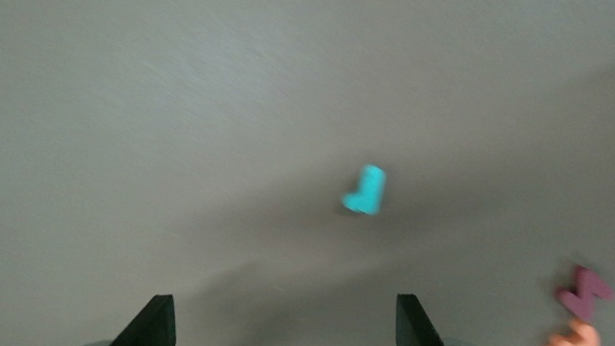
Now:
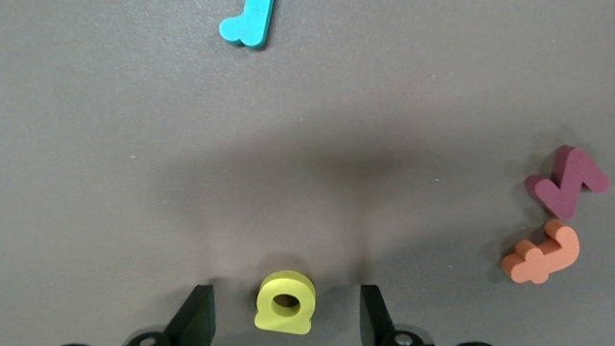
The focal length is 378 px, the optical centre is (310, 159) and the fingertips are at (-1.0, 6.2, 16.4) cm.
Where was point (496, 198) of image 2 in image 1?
[533, 303]
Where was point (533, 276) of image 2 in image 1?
out of view
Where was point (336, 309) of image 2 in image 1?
out of view
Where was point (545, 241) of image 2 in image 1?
[570, 334]
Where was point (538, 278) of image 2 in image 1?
out of view
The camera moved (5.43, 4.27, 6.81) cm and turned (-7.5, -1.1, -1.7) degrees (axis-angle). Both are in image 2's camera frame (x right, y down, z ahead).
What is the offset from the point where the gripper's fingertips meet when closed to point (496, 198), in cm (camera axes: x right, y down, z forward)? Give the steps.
Same point in image 1: (533, 303)
Lens distortion: small
Corrected for the turn = (533, 303) rotated by (7.5, 1.1, 1.7) degrees = (530, 256)
Parallax in y = 256 − 198 = 58 px
Pixels from centre = 256 − 159 = 97 px
Depth = (focal length × move down − pixels from centre × move ahead) / parallax = (378 × 4.27 − 97 × 6.81) / 58 = (1614.06 − 660.57) / 58 = 953.49 / 58 = 16.4 cm
Right of the camera = (x − centre x) × depth / focal length = (496 − 310) × 16.4 / 378 = 8.1 cm
Down from the camera = (y − centre y) × depth / focal length = (198 − 159) × 16.4 / 378 = 1.7 cm
Offset = (right, down, depth) − fingertips = (8.1, 1.7, 16.4) − (-1.0, 6.2, 16.4) = (9.1, -4.5, 0.0) cm
Between the fingers? no
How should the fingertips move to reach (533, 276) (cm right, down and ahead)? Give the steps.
Same point in image 1: out of view, so can't triangulate
Estimated depth ≈ 15.4 cm
Right of the camera = (x − centre x) × depth / focal length = (533 − 310) × 15.4 / 378 = 9.1 cm
Down from the camera = (y − centre y) × depth / focal length = (276 − 159) × 15.4 / 378 = 4.8 cm
Offset = (right, down, depth) − fingertips = (9.1, 4.8, 15.4) − (-1.0, 6.2, 16.4) = (10.1, -1.4, -1.0) cm
Between the fingers? no
